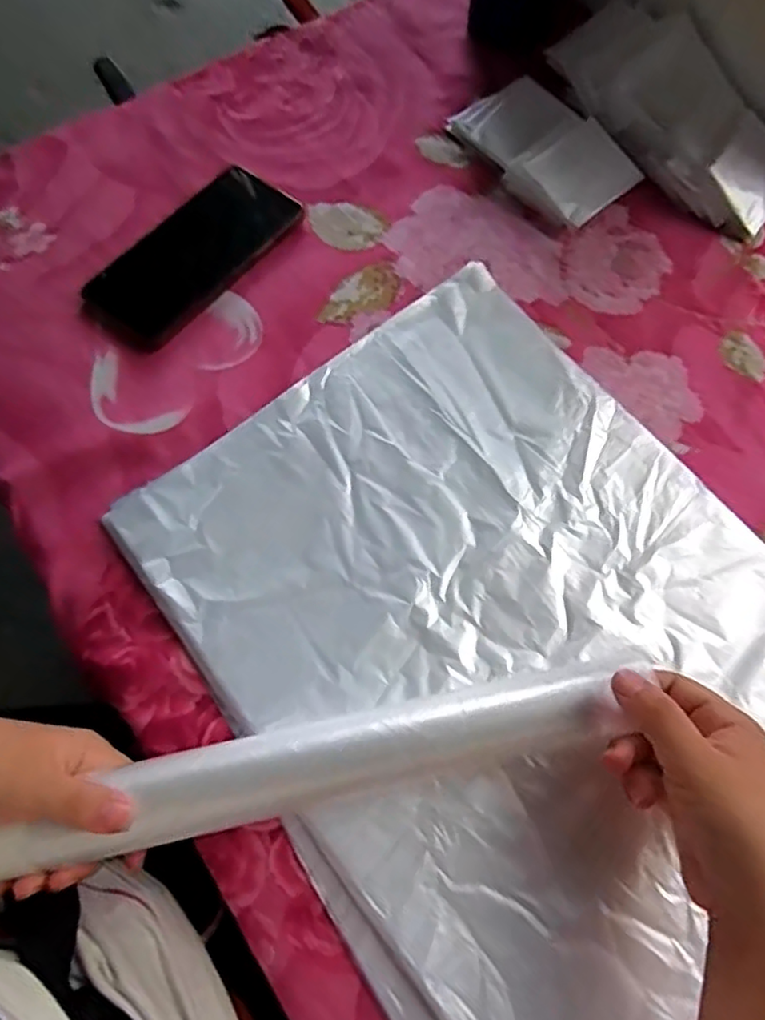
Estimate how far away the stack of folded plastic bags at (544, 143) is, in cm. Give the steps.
Edge pixels: (489, 95), (605, 207)
True span across the line of sight ≈ 12.7 cm
Apparent span = √((605 - 489)² + (207 - 95)²) = 161 px
Focal length ≈ 610 px
Distance = focal length × true span / apparent span = 610 × 12.7 / 161 = 48.1 cm
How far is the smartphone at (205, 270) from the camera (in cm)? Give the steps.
Edge pixels: (106, 331), (274, 187)
True span across the line of sight ≈ 16.1 cm
Apparent span = √((274 - 106)² + (331 - 187)²) = 221 px
Distance = focal length × true span / apparent span = 610 × 16.1 / 221 = 44.4 cm
